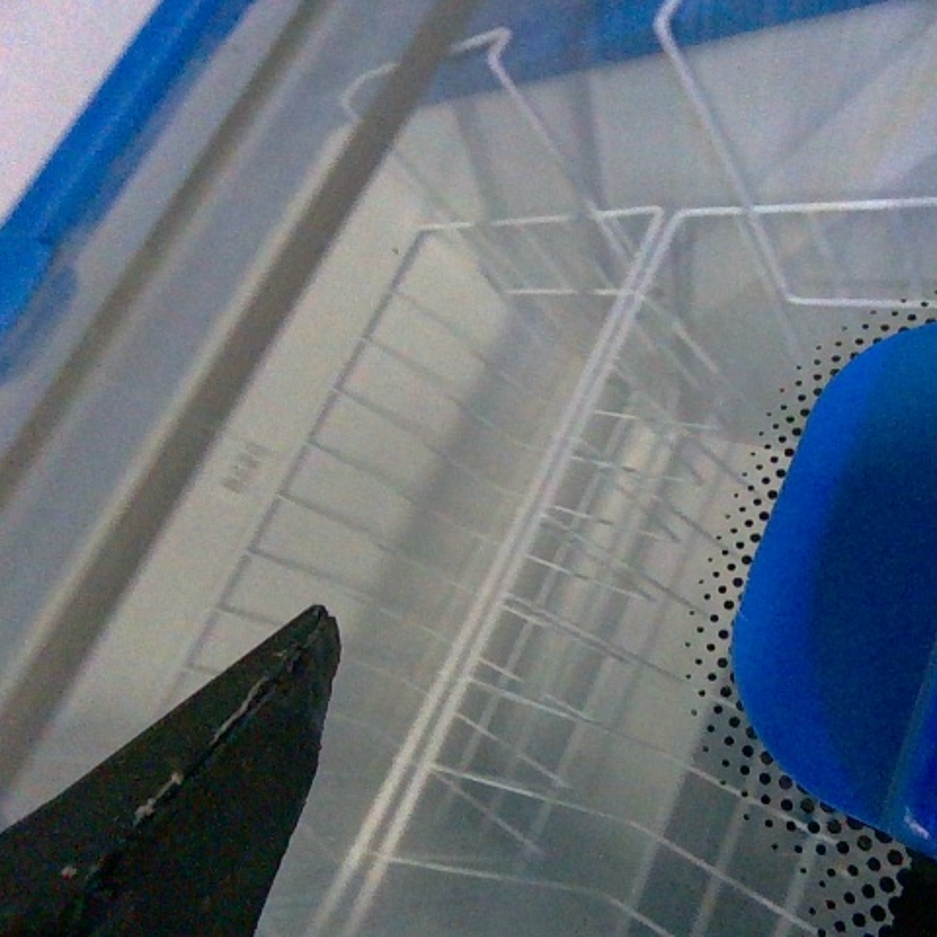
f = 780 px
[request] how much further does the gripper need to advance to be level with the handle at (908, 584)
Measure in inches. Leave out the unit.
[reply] 0.4
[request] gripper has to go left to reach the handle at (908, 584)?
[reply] no
